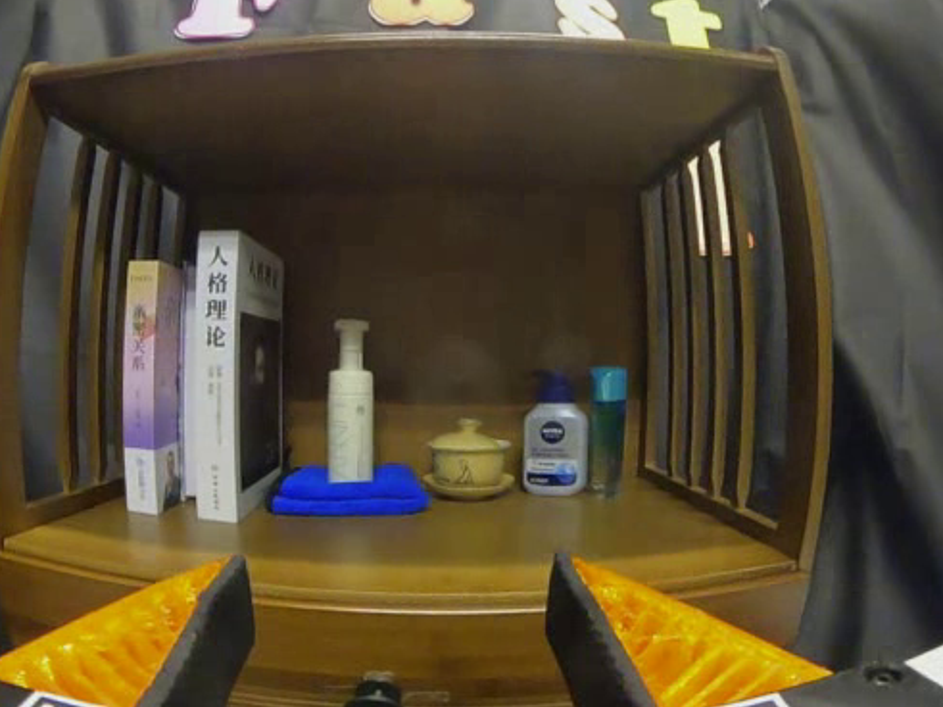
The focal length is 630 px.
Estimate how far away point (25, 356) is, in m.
0.854
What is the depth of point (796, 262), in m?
0.348
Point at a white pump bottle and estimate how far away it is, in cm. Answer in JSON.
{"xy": [346, 385], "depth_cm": 57.7}
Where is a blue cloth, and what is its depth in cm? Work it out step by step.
Location: (388, 496)
Edge pixels: (277, 492), (422, 488)
Size in pixels = sqrt((422 - 277)^2 + (492 - 488)^2) = 145 px
Physical size ≈ 12.4 cm
Distance from the camera = focal length * physical size / size in pixels = 630 * 12.4 / 145 = 53.9 cm
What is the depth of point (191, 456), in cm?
52.3
